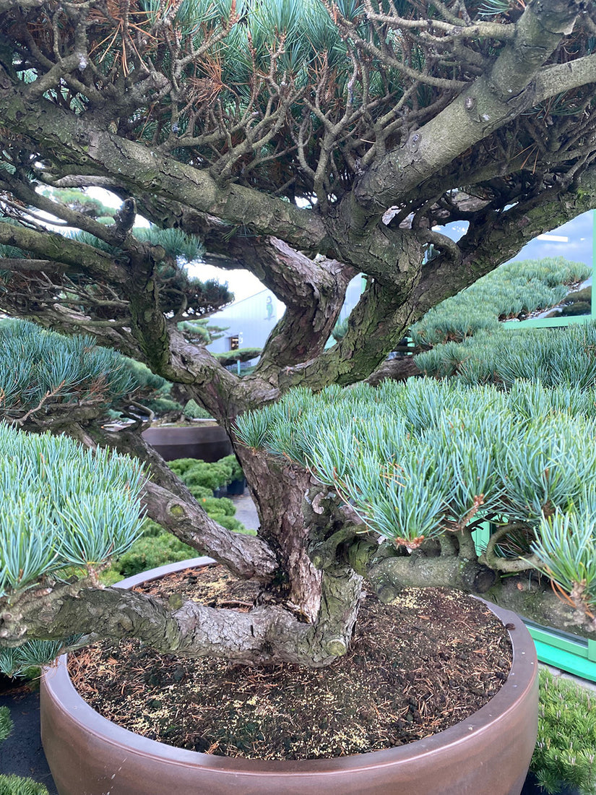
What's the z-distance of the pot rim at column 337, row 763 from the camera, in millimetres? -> 932
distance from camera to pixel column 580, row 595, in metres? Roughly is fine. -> 0.59
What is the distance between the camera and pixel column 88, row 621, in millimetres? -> 833
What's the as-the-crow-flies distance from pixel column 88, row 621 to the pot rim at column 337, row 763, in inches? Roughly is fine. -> 17
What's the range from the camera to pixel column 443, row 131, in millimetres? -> 806
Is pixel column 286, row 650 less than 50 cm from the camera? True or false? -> False
